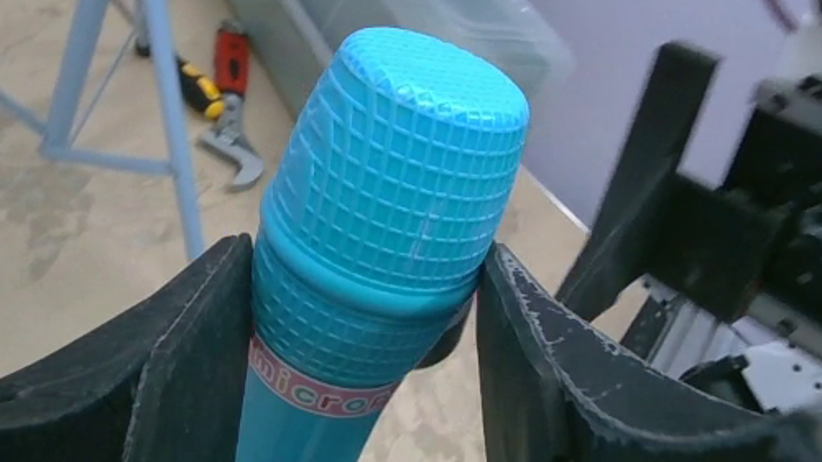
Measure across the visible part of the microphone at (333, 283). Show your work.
Actual span ≈ 3.8 cm
Edge pixels: (255, 254), (449, 326)
Apparent span = √((449 - 255)² + (326 - 254)²) = 207 px
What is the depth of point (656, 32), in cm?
82.8
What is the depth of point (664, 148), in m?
0.26
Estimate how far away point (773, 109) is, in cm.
25.2
